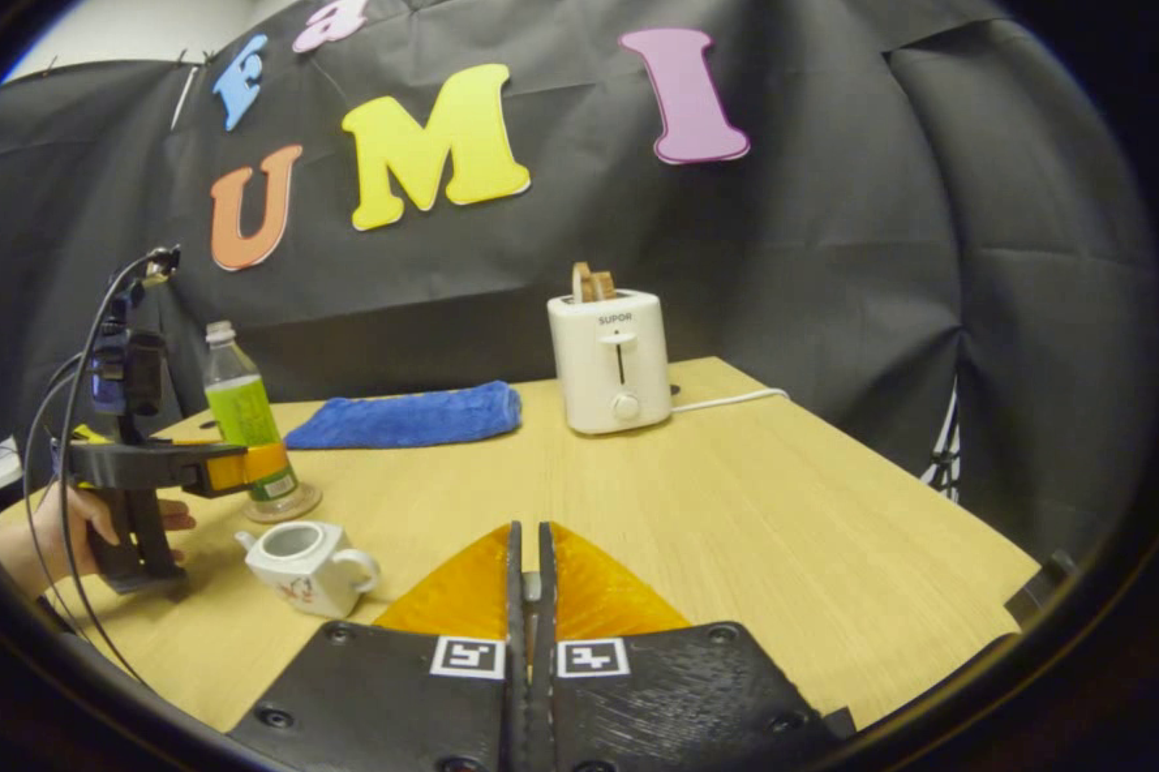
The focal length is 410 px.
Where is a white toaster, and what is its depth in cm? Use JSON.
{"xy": [605, 331], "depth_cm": 43.4}
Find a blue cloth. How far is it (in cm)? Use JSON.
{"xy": [420, 420], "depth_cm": 55.5}
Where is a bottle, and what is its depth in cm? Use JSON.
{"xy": [280, 498], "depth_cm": 32.4}
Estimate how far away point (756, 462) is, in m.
0.330
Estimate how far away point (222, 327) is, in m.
0.307
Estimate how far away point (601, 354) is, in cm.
44.1
